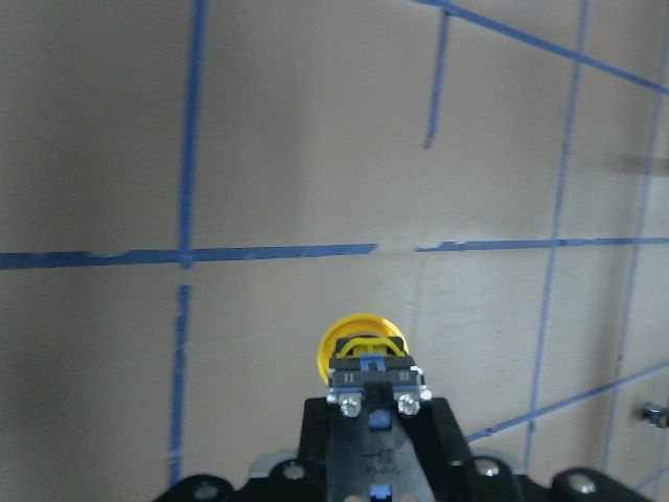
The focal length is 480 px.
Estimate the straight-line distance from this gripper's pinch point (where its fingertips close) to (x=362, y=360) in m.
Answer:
0.02

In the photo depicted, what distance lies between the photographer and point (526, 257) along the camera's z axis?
2.019ft

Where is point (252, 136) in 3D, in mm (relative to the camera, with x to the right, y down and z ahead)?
(-68, -93, 388)

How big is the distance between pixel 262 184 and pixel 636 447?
2.870ft

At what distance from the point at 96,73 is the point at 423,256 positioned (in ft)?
1.11

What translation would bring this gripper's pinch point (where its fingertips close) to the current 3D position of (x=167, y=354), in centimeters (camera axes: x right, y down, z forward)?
(-14.2, 2.0, 21.0)

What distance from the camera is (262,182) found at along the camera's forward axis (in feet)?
1.31

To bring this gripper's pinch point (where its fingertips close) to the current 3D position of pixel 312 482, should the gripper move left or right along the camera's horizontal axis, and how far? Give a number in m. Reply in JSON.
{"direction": "left", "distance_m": 0.018}

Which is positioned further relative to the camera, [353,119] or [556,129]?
[556,129]

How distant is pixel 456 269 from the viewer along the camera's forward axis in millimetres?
544

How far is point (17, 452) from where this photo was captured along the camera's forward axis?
32.0 cm

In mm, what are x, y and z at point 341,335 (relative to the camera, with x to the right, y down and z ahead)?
(2, 34, 203)

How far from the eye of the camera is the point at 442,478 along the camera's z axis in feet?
0.41

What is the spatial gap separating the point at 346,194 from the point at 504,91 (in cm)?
24.7

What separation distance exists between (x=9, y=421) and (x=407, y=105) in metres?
0.41

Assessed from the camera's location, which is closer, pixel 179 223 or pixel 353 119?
pixel 179 223

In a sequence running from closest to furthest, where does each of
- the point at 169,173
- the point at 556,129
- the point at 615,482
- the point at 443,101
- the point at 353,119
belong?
1. the point at 615,482
2. the point at 169,173
3. the point at 353,119
4. the point at 443,101
5. the point at 556,129

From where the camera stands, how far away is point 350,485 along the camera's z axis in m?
0.14

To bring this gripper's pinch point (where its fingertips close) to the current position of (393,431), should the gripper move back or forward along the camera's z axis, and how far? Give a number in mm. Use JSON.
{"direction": "back", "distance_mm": 21}

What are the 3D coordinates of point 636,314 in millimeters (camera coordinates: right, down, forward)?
(500, 103, 810)

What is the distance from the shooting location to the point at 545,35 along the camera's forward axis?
58.4 cm

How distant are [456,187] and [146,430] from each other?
14.87 inches

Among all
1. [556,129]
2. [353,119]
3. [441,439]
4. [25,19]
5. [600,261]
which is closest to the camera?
[441,439]

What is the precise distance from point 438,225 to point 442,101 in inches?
5.03

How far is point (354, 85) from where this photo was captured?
437mm

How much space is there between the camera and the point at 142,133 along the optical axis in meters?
0.34

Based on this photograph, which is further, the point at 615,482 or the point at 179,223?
the point at 179,223
